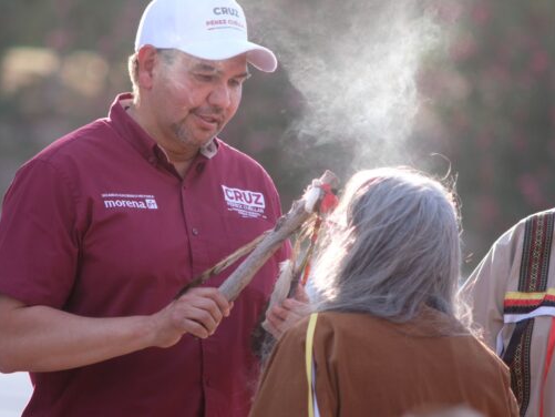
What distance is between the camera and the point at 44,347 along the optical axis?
657cm

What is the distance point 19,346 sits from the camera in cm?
660

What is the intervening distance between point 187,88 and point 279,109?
17.7 meters

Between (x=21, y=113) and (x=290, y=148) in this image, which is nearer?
(x=290, y=148)

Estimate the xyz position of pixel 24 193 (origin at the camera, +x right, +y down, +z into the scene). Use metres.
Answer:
(-0.69, -0.04, 6.72)

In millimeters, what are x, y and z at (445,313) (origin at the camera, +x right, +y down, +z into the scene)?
(411, 255, 5985)

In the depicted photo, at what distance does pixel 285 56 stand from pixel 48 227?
273cm

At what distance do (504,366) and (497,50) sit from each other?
20165 mm

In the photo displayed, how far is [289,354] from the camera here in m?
5.76

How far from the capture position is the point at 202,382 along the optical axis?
23.2ft

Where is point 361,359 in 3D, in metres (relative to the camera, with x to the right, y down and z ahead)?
(0.20, 0.35, 5.71)

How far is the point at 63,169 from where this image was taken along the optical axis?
6.81 meters

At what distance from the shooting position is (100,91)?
36653 mm

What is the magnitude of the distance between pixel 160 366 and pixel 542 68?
20.0 metres

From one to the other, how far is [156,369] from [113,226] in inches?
17.6

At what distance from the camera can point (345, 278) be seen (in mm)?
5934

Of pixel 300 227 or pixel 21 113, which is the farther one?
pixel 21 113

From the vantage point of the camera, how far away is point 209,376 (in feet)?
23.3

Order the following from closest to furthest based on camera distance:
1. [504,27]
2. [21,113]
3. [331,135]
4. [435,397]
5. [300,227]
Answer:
[435,397] < [300,227] < [331,135] < [504,27] < [21,113]

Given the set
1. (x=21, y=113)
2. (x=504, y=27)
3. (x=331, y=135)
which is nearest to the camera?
(x=331, y=135)

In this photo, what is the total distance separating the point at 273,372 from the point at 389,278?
14.0 inches

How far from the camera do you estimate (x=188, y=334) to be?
7047mm

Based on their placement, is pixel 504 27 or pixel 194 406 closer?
pixel 194 406
